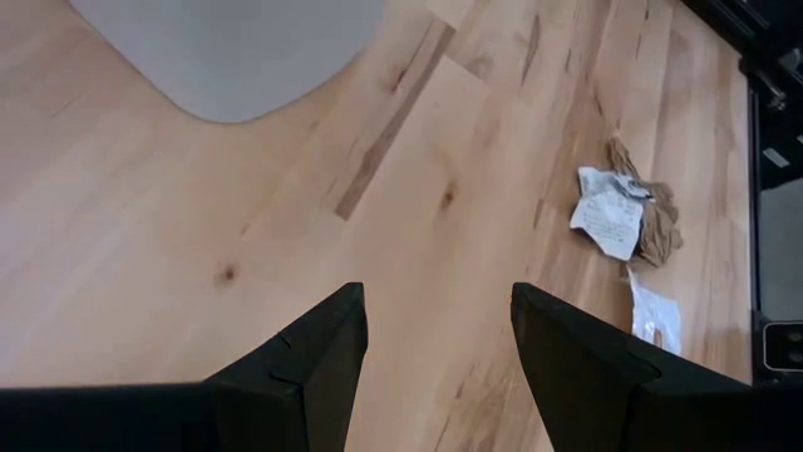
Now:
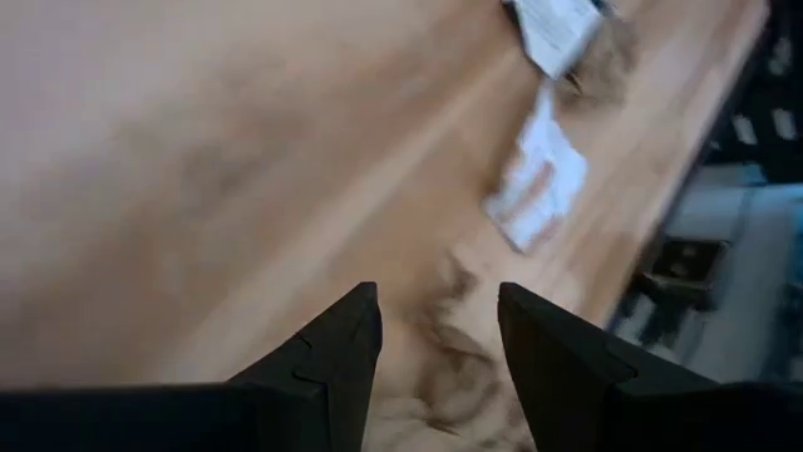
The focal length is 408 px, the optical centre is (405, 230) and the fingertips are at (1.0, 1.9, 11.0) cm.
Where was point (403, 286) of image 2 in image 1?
out of view
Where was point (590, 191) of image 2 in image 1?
[689, 317]
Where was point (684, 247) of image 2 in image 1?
[789, 332]
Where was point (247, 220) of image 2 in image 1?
out of view
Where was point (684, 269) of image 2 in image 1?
[799, 354]
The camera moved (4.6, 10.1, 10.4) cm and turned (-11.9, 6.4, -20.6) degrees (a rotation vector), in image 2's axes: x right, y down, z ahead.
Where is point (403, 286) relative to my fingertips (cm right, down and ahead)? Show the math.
Match in image 1: out of view, so can't triangulate
Depth ≈ 19.5 cm
Right of the camera = (x - centre x) * depth / focal length = (403 - 405) * 19.5 / 408 = -0.1 cm
Down from the camera = (y - centre y) * depth / focal length = (286 - 230) * 19.5 / 408 = 2.7 cm
From the fingertips = (right, down, depth) - fingertips = (-0.1, 2.7, 19.5) - (1.0, 1.9, 11.0) = (-1.1, 0.8, 8.5) cm
Would closing now pinch that exact spot? no
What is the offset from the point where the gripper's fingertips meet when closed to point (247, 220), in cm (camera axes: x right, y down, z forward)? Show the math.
Match in image 1: out of view, so can't triangulate
Depth ≈ 15.7 cm
Right of the camera = (x - centre x) * depth / focal length = (247 - 405) * 15.7 / 408 = -6.1 cm
Down from the camera = (y - centre y) * depth / focal length = (220 - 230) * 15.7 / 408 = -0.4 cm
From the fingertips = (right, down, depth) - fingertips = (-6.1, -0.4, 15.7) - (1.0, 1.9, 11.0) = (-7.1, -2.3, 4.7) cm
Would closing now pinch that exact spot? no
